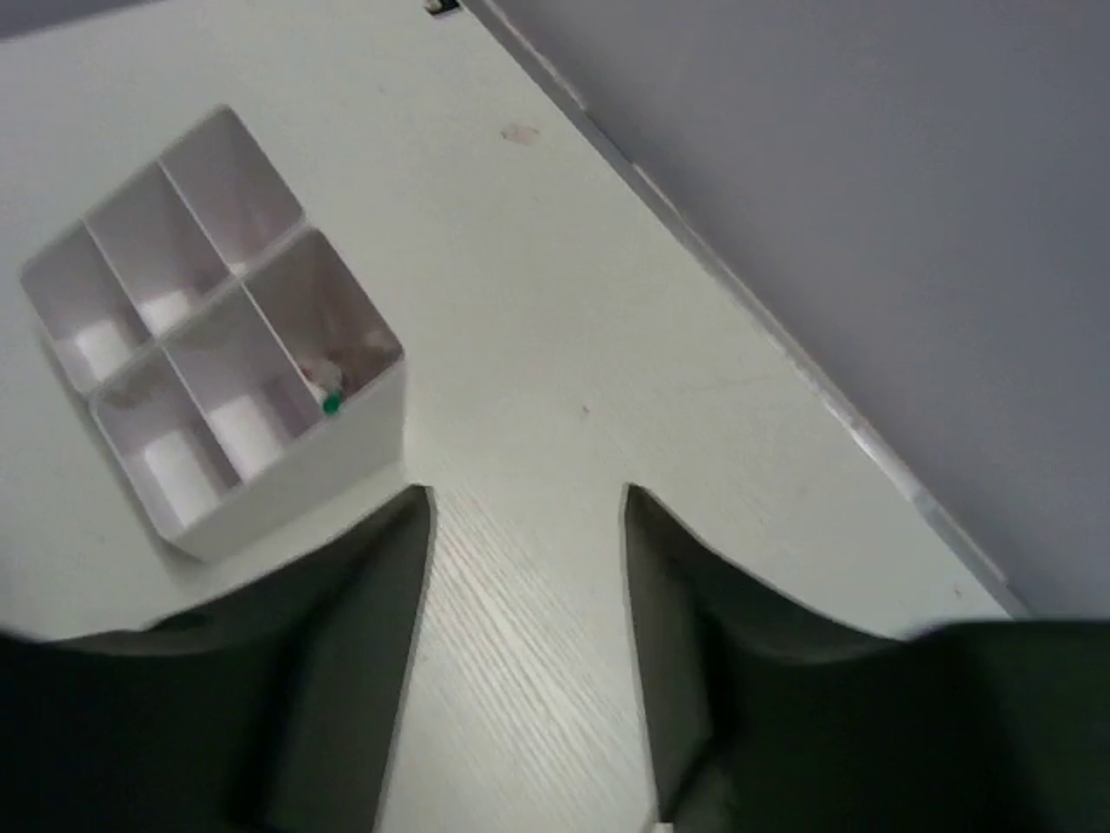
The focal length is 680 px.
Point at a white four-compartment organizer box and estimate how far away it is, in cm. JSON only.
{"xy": [233, 363], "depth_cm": 41.1}
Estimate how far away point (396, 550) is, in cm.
11.6
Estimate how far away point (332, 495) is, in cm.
43.6
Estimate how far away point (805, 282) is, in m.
0.542
